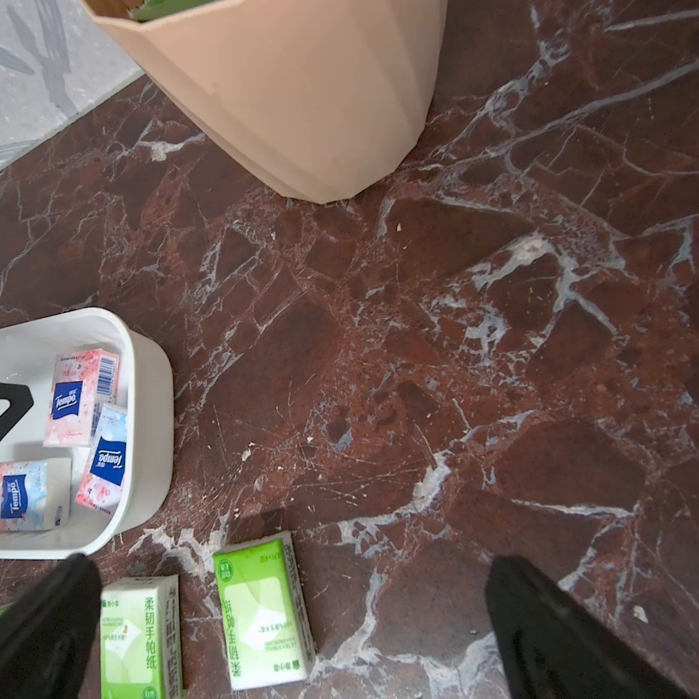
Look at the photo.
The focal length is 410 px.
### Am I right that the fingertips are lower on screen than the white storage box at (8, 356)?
yes

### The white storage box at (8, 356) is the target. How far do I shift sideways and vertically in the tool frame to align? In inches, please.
left by 10.1, then down by 3.5

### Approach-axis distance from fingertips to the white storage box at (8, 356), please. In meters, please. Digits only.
0.255

